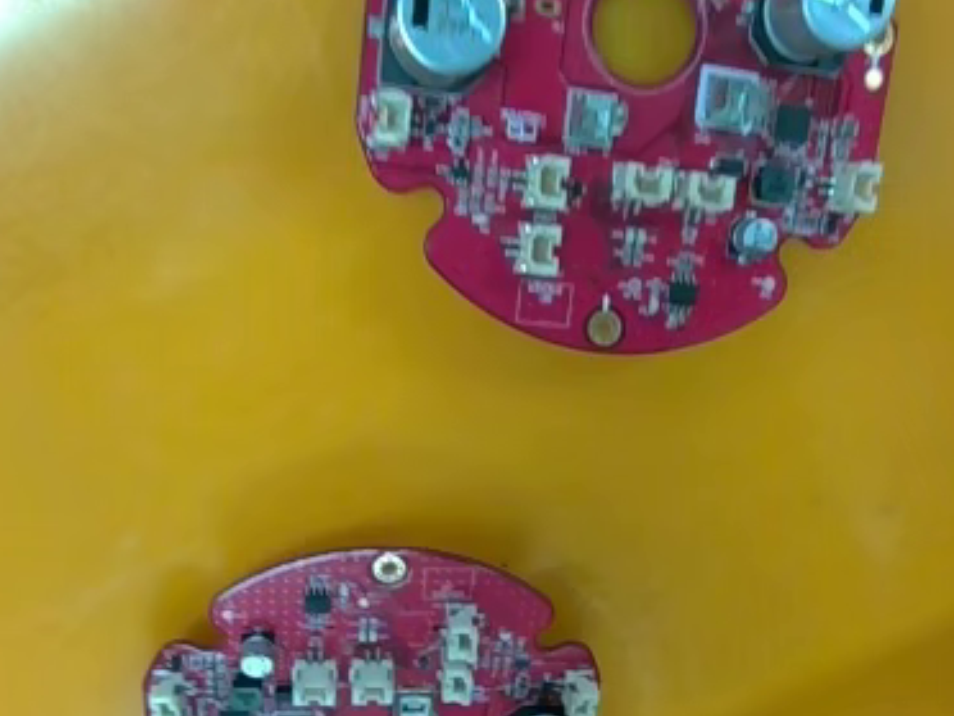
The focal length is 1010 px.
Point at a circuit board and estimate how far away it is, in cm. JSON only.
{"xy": [560, 193], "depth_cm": 16.3}
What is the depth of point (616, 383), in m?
0.197
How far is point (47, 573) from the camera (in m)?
0.193
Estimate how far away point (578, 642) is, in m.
0.219
